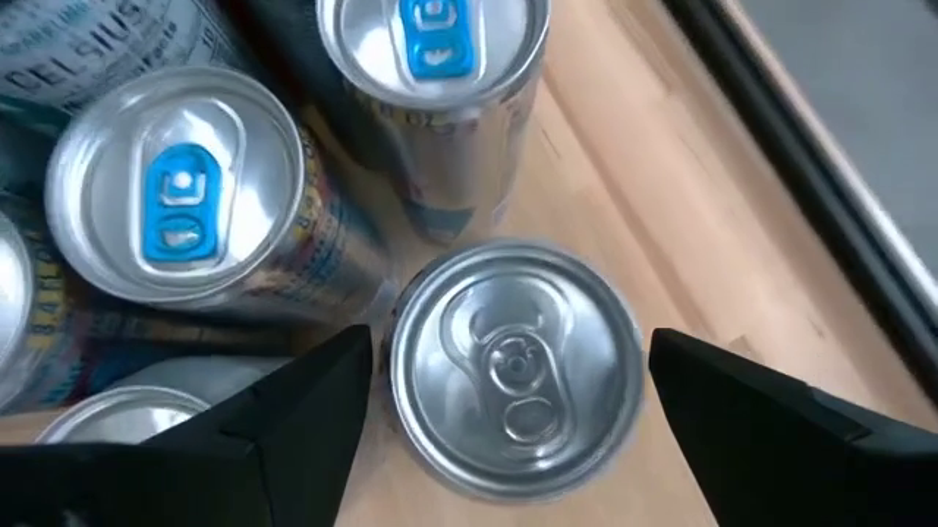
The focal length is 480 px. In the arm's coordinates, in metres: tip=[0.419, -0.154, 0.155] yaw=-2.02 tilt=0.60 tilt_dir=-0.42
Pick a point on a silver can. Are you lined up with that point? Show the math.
Silver can: pixel (513, 343)
Going straight down, the gripper lands at: (524, 343)
Offset right in the picture ≈ -0.003 m
Offset up in the picture ≈ 0.000 m
Picture right, in the arm's axes = (cos(yaw), sin(yaw)) = (cos(-2.02), sin(-2.02)) = (-0.434, -0.901)
Picture up, in the arm's axes = (-sin(yaw), cos(yaw)) = (0.901, -0.434)
Move = offset right × picture right + offset up × picture up = -0.003 × (-0.434, -0.901) + 0.000 × (0.901, -0.434) = (0.001, 0.003) m
Goal = tip + move = (0.419, -0.154) + (0.001, 0.003) = (0.420, -0.151) m
Distance to move = √(0.001² + 0.003²) = 0.003 m
Lined up (within 0.02 m)? 0.003 < 0.02, so yes
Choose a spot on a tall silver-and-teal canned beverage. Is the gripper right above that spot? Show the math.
Tall silver-and-teal canned beverage: pixel (207, 224)
Going straight down, the gripper lands at: (524, 343)
Offset right in the picture ≈ -0.065 m
Offset up in the picture ≈ 0.023 m
Picture right, in the arm's axes = (cos(yaw), sin(yaw)) = (cos(-2.02), sin(-2.02)) = (-0.434, -0.901)
Picture up, in the arm's axes = (-sin(yaw), cos(yaw)) = (0.901, -0.434)
Move = offset right × picture right + offset up × picture up = -0.065 × (-0.434, -0.901) + 0.023 × (0.901, -0.434) = (0.049, 0.049) m
Goal = tip + move = (0.419, -0.154) + (0.049, 0.049) = (0.468, -0.105) m
Distance to move = √(0.049² + 0.049²) = 0.069 m
Lined up (within 0.02 m)? 0.069 ≥ 0.02, so no
